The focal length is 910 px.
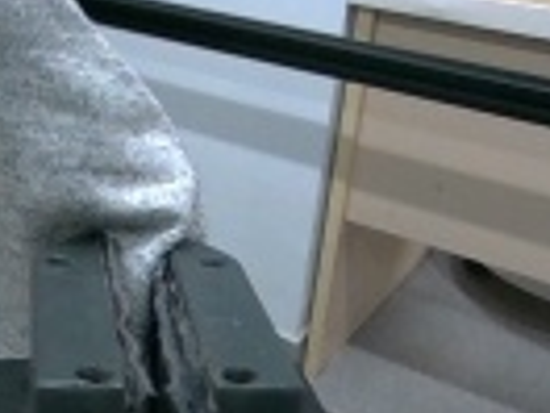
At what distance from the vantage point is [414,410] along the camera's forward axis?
64.03 inches

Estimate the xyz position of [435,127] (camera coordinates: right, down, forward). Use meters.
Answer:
(0.221, -0.113, 1.421)

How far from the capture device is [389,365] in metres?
1.732

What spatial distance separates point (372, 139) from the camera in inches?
58.07

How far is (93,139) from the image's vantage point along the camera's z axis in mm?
116

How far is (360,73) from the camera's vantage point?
3.455ft

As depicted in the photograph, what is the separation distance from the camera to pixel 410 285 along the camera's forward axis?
1.984m

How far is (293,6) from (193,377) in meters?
1.358

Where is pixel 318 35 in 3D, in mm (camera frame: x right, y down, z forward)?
(42, -193, 1081)

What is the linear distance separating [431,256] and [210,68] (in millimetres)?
808

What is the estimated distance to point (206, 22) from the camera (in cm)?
111.6

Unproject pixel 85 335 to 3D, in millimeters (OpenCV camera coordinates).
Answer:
(-18, 12, 86)

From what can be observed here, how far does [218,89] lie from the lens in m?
1.521

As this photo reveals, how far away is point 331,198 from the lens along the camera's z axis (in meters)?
1.518

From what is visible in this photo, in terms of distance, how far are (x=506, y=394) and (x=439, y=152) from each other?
50.9 centimetres
